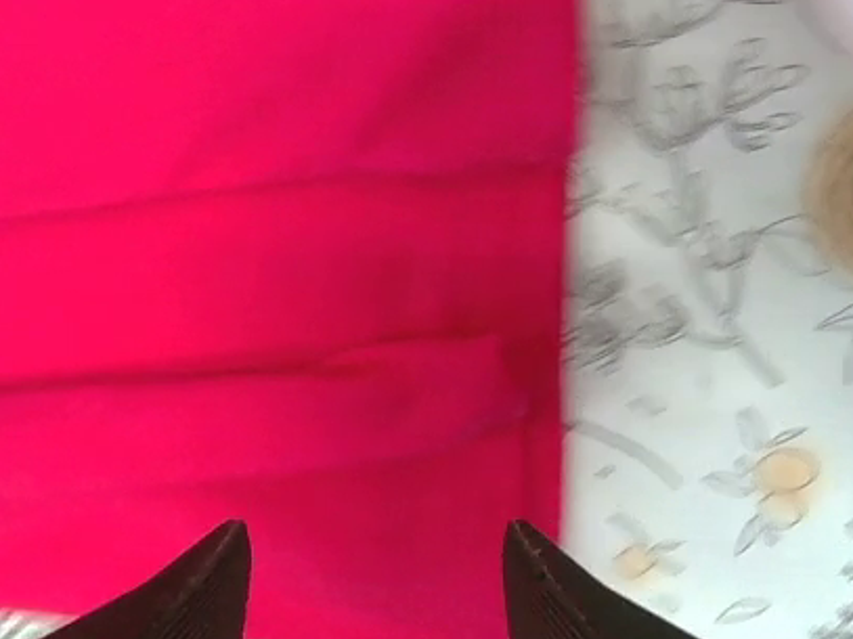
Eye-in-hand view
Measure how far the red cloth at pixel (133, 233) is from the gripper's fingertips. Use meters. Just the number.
0.110
